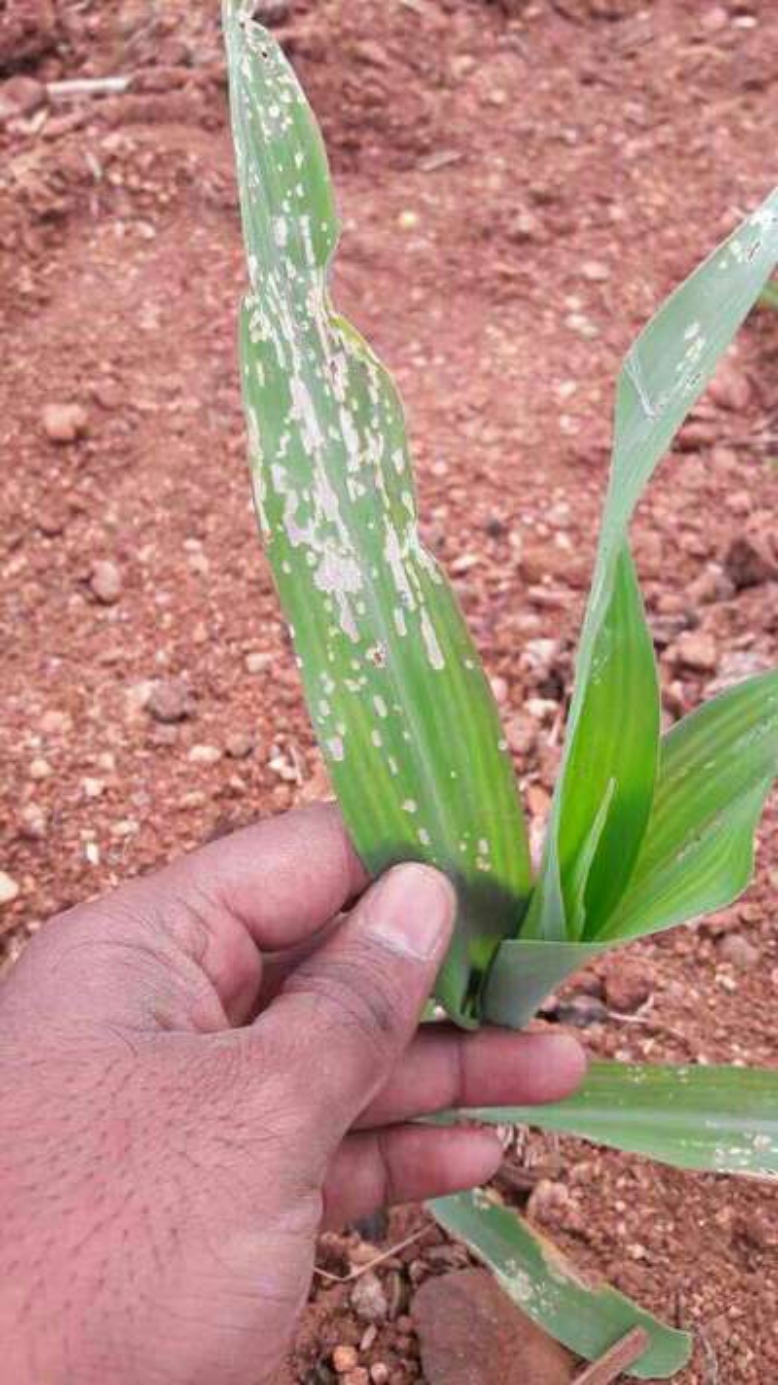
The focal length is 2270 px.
- Could you tell me how far apart the green leaf at (557, 1286) and the narrow green leaf at (609, 759) really are?
A. 4.9cm
B. 7.2cm
C. 10.4cm
D. 15.1cm
- D
- From this photo, how wide is the narrow green leaf at (609, 759)?
A. 2.0cm
B. 0.9cm
- A
